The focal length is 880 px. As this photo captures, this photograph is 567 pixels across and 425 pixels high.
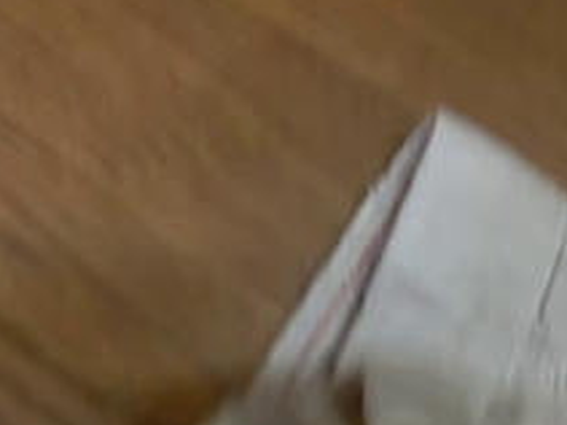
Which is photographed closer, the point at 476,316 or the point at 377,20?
the point at 476,316

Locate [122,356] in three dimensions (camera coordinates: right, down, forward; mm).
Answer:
(-35, 32, 201)

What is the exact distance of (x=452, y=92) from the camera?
0.234 metres

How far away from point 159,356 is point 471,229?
0.081m

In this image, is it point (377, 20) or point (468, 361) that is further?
point (377, 20)

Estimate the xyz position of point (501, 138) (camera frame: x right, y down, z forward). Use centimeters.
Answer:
(5.8, -2.0, 23.1)

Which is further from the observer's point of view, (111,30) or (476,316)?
(111,30)

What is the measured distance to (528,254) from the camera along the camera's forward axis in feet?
0.707

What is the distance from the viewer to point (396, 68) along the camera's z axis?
23.5cm

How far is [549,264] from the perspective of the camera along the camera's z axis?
0.215 metres

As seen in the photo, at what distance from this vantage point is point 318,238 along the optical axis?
215 mm

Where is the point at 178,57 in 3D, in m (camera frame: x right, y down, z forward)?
(-0.025, -0.038, 0.229)

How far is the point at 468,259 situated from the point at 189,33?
0.297 ft

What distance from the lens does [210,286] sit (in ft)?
0.683

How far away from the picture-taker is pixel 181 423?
196mm

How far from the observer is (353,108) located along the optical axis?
9.02 inches

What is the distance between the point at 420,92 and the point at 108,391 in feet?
0.357

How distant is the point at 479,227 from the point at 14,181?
11.0 centimetres

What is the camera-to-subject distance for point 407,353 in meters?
0.204

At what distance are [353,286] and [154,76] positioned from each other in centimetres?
7.1
